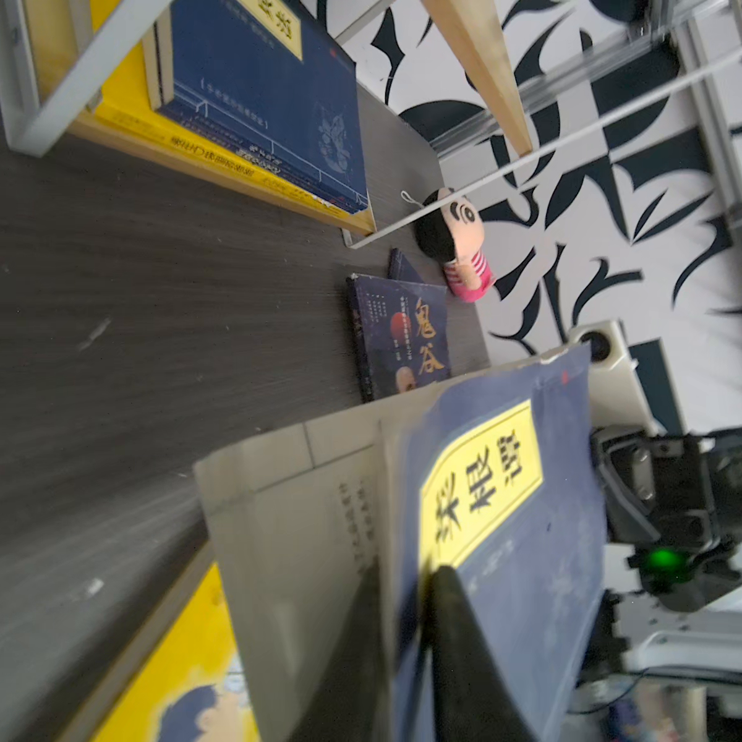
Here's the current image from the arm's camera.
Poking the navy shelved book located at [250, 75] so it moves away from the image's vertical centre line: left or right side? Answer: right
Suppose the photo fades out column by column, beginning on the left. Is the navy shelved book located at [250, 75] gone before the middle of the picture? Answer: yes
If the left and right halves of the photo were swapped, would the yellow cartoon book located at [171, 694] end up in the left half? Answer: no
